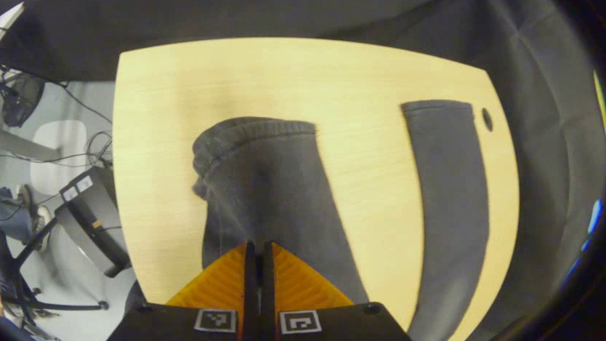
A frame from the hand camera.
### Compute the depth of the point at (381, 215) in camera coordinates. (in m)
0.250 m

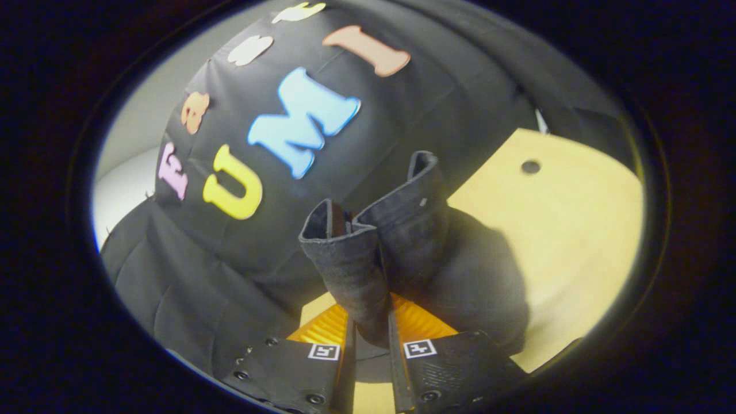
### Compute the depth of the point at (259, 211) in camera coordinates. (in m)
0.536 m

